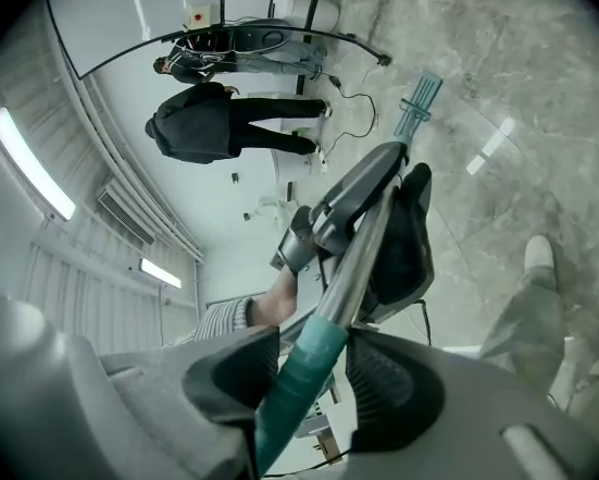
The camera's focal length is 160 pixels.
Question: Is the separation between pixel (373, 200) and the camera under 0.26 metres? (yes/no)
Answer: Yes.

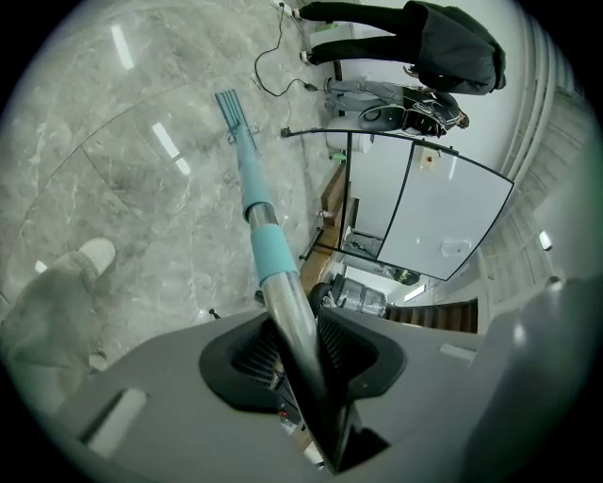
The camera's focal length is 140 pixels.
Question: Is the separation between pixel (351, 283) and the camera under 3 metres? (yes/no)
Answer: Yes.

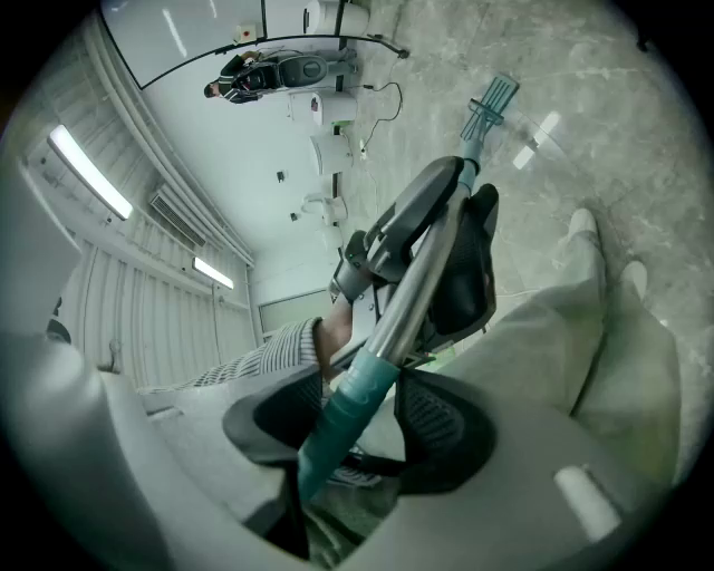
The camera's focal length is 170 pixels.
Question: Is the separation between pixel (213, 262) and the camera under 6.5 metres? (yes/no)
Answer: Yes.

